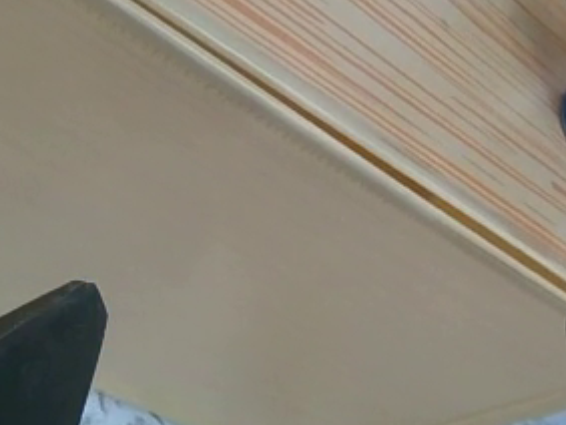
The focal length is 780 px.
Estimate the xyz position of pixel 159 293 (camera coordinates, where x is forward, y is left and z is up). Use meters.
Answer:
(0.380, 0.058, -0.039)

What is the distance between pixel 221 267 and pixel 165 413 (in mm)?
204

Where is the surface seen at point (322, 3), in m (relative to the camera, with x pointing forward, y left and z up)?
(0.293, -0.015, 0.079)

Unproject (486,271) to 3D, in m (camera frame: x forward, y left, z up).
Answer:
(0.312, -0.083, -0.024)

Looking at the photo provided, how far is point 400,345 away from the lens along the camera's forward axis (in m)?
0.378

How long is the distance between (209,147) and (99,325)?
13.3 centimetres

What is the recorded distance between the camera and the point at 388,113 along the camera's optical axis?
290 millimetres

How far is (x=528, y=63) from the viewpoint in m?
0.379

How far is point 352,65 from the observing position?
0.288 m

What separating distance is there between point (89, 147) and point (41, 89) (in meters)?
0.031

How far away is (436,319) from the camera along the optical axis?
1.151ft

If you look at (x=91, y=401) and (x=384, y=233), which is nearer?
(x=384, y=233)

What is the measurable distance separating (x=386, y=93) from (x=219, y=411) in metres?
0.276

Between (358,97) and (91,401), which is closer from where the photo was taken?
(358,97)

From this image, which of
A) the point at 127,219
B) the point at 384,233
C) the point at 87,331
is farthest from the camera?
the point at 127,219

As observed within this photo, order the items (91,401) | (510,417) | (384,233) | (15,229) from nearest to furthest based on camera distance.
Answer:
(384,233), (15,229), (510,417), (91,401)

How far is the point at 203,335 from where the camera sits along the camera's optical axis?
0.409m

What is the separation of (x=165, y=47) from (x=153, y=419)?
34.0 cm

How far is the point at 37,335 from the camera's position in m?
0.127

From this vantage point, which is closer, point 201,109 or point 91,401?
point 201,109

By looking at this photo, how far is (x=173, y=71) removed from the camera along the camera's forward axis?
25.4 cm

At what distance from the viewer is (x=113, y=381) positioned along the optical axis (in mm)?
484

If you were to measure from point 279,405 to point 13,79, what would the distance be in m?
0.269
